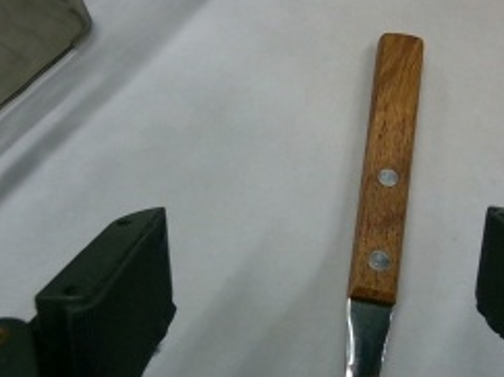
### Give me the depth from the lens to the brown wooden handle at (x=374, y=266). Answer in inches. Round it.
5

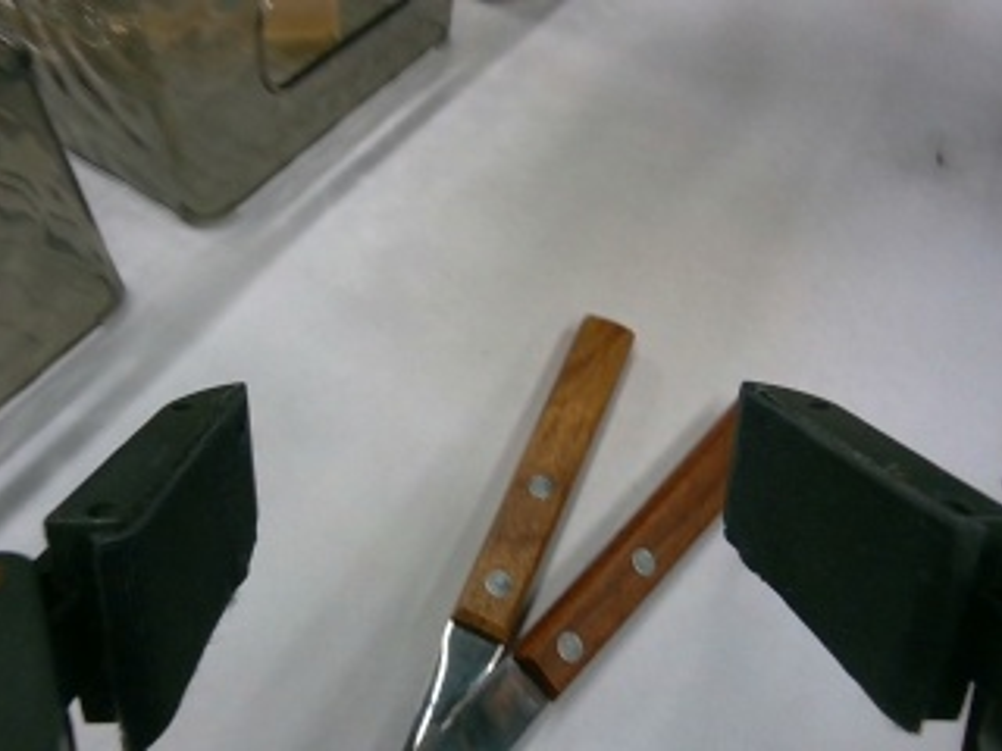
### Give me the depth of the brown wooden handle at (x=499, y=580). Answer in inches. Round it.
6

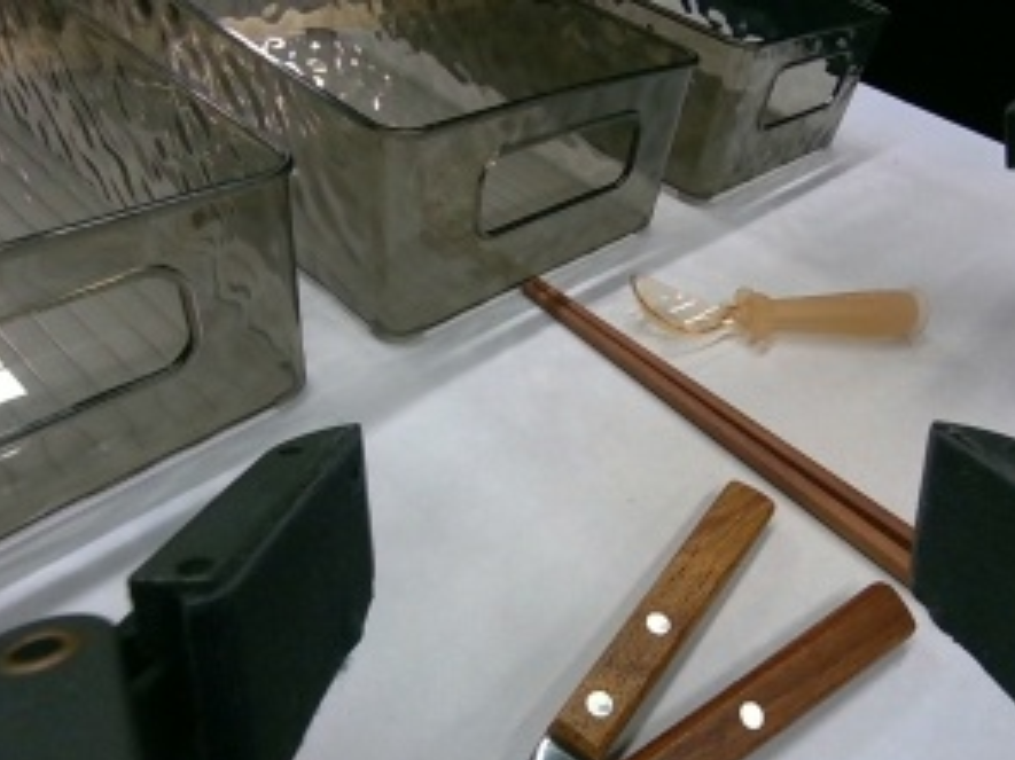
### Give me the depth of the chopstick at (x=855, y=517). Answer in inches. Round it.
9

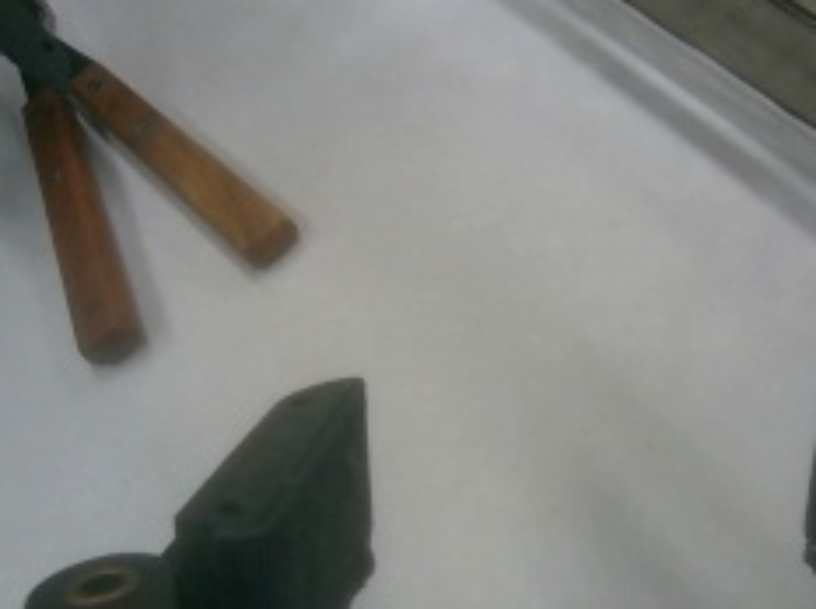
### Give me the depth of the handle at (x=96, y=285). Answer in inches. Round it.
8

